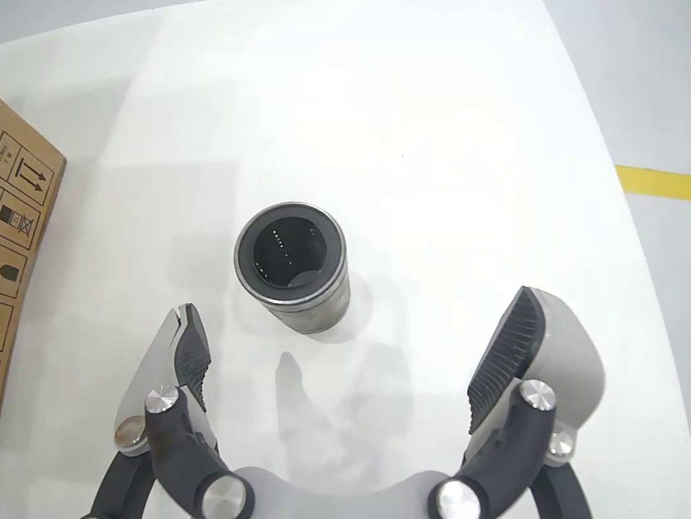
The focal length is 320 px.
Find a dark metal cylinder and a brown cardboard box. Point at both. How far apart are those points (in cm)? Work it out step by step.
Dark metal cylinder: at (310, 284), depth ≈ 14.2 cm
Brown cardboard box: at (11, 211), depth ≈ 19.6 cm
Difference in the image plane ≈ 21.5 cm
Depth difference = 19.6 - 14.2 = 5.4 cm
Total distance = √(difference in the image plane² + depth difference²) = √(21.5² + 5.4²) = 22.2 cm
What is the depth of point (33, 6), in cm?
134.0
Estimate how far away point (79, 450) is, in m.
0.182
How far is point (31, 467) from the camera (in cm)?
17.9
